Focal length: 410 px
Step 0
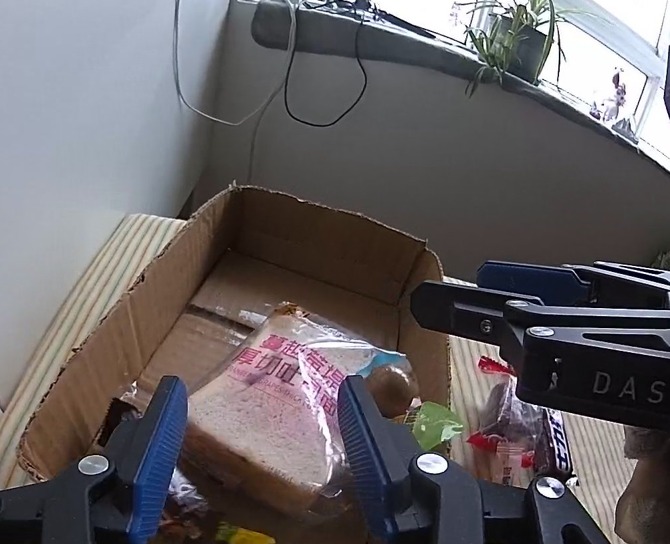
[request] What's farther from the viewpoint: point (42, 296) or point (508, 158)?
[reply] point (508, 158)
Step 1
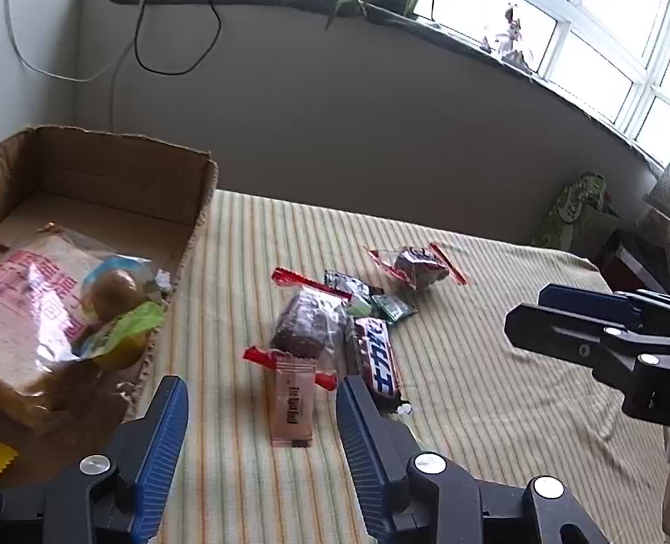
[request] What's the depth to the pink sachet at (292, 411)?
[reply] around 209 mm
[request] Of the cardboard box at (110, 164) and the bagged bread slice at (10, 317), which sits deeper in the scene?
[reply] the cardboard box
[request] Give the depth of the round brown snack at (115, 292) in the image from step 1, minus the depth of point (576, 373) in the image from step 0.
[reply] 81 mm
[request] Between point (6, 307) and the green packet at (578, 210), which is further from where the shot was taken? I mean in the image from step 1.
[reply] the green packet at (578, 210)
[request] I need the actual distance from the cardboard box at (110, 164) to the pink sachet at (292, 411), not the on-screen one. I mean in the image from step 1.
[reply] around 228 mm
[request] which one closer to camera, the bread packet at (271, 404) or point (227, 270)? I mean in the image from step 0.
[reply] the bread packet at (271, 404)
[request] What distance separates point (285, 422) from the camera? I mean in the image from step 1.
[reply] around 207 mm
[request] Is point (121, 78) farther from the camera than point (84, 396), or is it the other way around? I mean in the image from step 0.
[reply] point (121, 78)
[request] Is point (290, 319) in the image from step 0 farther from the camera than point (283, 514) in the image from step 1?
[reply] yes
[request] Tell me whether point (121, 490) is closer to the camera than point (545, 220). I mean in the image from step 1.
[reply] yes
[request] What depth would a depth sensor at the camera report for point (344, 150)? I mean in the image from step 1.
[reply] around 762 mm
